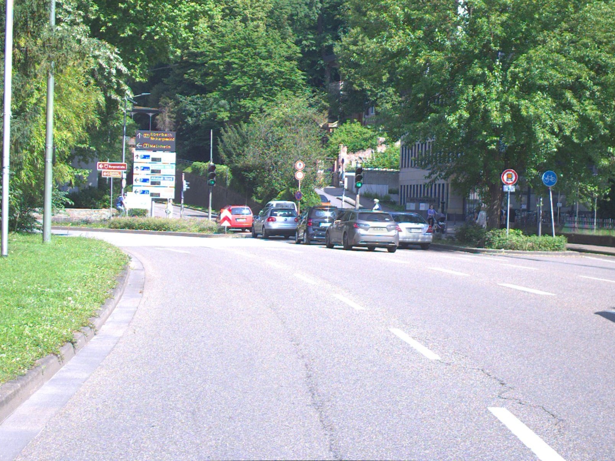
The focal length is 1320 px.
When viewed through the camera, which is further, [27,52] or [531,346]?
[27,52]

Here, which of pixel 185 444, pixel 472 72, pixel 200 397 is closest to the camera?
pixel 185 444

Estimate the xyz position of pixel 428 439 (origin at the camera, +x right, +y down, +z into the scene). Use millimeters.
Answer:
(793, 1363, 8661)

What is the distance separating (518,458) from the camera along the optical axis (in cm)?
795

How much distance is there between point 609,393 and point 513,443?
2430 mm

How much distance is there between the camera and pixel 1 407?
8.75 metres

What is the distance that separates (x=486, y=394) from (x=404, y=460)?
2867mm

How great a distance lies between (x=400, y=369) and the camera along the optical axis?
12092mm

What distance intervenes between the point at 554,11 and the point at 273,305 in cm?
3207

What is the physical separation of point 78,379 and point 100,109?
36.9m

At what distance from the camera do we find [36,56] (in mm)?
31359

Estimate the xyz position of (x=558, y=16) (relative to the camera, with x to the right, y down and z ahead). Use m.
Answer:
(9.48, -8.04, 49.76)

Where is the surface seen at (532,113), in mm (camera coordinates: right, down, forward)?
(8357, -4323, 48977)

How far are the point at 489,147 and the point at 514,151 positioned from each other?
229cm

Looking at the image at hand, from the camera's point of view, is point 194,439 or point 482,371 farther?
point 482,371

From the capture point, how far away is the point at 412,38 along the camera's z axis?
51286 millimetres

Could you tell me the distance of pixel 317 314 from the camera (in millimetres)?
17750

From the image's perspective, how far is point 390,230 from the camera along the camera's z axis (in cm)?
4354

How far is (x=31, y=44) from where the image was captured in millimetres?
31291

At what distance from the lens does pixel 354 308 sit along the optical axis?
61.7 ft

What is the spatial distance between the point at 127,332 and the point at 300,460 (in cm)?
743

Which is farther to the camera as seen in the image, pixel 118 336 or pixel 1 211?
pixel 1 211

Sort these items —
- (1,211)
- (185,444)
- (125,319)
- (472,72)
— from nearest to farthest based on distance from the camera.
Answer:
(185,444), (125,319), (1,211), (472,72)
